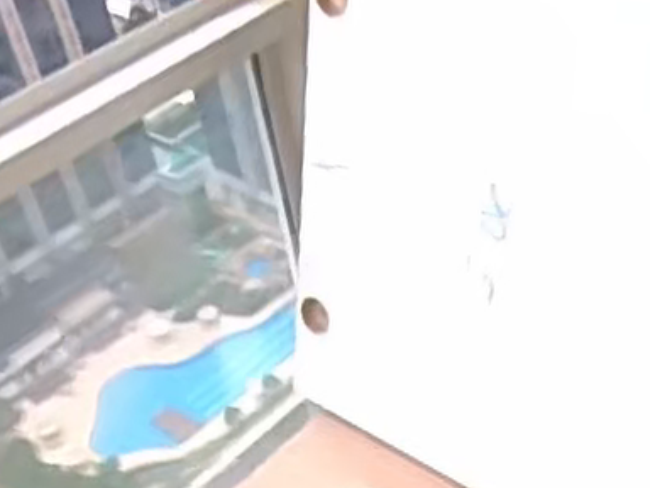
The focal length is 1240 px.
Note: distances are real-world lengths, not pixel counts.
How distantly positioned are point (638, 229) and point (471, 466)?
0.963 feet

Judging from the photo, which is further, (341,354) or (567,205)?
(341,354)

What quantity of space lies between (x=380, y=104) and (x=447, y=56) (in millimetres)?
85

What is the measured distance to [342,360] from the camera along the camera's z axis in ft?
3.628

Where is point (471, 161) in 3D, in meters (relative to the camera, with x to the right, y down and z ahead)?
(0.112, -0.063, 0.943)

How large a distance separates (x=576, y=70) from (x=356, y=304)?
32.9 cm

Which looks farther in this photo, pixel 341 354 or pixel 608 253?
pixel 341 354

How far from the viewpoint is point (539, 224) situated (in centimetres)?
90.6

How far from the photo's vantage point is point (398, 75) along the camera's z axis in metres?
0.973

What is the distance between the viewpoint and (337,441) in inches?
43.60

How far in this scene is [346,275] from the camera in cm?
108.2

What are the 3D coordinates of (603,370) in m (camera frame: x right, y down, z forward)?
(0.207, 0.093, 0.899)

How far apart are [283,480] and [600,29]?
19.49 inches

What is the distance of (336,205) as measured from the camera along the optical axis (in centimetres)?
106.2

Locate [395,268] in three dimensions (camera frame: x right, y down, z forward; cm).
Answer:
(6.0, 2.1, 104.9)

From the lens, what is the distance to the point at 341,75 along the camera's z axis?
1.006 meters

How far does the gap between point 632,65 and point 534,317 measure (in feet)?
0.717

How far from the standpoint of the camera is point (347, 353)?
110.3cm

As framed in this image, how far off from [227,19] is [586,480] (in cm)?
50.5

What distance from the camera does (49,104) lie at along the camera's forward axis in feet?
3.382
